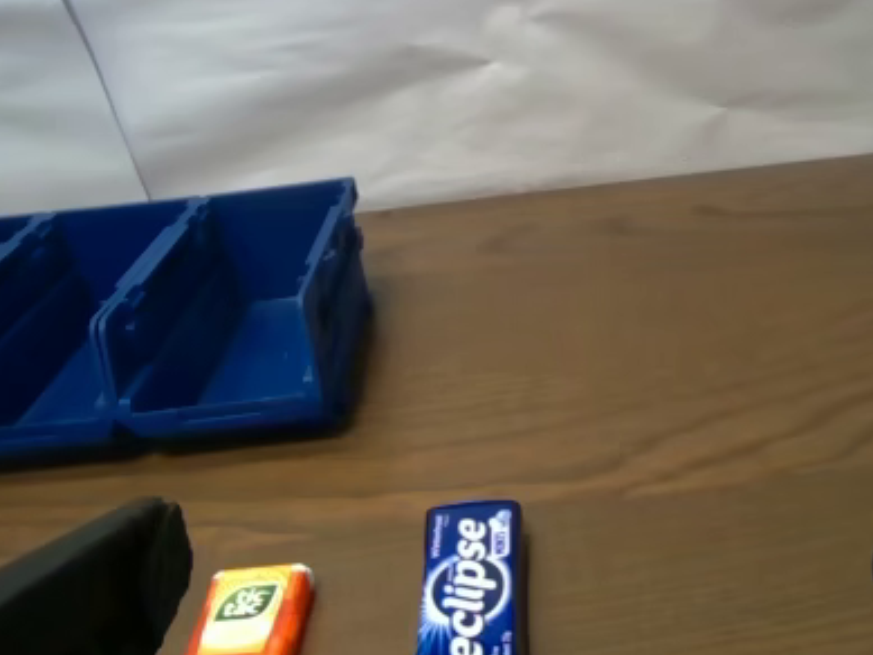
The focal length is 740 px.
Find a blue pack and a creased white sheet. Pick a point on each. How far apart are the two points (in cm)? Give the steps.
Blue pack: pixel (474, 566), depth ≈ 27.1 cm
Creased white sheet: pixel (490, 28), depth ≈ 55.2 cm
Offset across the image ≈ 29.3 cm
Depth offset = 55.2 - 27.1 = 28.1 cm
Straight-line distance = √(offset across the image² + depth offset²) = √(29.3² + 28.1²) = 40.6 cm
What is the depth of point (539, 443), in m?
0.360
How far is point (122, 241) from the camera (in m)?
0.474
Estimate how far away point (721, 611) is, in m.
0.273
